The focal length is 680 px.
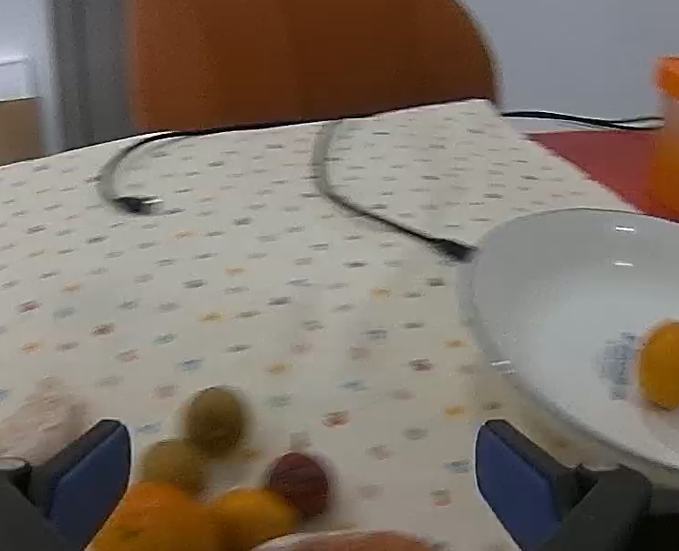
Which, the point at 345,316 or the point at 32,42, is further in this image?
the point at 32,42

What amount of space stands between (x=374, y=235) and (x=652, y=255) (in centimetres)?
16.6

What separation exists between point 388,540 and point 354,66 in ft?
2.066

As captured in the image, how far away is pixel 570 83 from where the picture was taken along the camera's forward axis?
1210 millimetres

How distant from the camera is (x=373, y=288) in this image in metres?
0.359

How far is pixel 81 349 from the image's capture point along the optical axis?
30.2 centimetres

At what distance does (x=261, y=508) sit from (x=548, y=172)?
0.387m

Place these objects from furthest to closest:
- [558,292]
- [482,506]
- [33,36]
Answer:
[33,36], [558,292], [482,506]

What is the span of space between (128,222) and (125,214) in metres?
0.013

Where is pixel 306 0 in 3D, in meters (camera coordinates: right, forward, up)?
(-0.034, 0.704, 0.303)

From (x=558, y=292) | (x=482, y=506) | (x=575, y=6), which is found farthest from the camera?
(x=575, y=6)

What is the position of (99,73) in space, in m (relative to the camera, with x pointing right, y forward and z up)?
(-0.593, 1.564, 0.505)

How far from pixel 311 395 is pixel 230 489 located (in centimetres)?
6.0

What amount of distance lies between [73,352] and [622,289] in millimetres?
288

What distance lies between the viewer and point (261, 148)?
511 millimetres

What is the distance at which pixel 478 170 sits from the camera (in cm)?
50.6

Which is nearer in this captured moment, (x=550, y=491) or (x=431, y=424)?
(x=550, y=491)

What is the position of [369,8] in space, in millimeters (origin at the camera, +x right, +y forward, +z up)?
(37, 736, 306)

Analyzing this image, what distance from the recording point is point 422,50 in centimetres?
76.7

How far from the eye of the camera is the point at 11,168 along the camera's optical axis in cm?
46.3

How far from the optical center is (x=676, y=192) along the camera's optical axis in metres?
0.477

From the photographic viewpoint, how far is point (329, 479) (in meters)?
0.233
